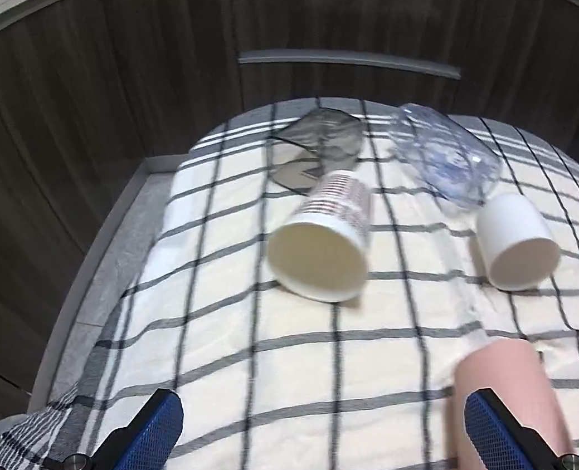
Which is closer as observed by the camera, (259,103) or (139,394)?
(139,394)

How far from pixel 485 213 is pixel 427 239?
0.195 ft

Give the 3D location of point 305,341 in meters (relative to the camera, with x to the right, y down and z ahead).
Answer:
(0.010, 0.074, 0.232)

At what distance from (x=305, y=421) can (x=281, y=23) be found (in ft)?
2.896

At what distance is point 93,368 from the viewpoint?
20.9 centimetres

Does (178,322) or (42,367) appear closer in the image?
(178,322)

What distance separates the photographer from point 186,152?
3.672 ft

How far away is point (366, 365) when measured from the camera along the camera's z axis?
0.710 ft

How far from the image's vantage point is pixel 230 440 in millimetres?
185

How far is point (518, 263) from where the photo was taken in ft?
0.742

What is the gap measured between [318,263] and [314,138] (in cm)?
13.7

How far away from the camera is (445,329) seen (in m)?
0.230

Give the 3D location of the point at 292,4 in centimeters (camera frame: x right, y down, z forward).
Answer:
(-1.0, -58.7, 72.2)

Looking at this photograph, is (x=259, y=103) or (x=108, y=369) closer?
(x=108, y=369)

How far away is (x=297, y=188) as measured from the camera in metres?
0.341

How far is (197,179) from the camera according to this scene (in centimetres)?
36.9

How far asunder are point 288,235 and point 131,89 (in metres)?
0.998
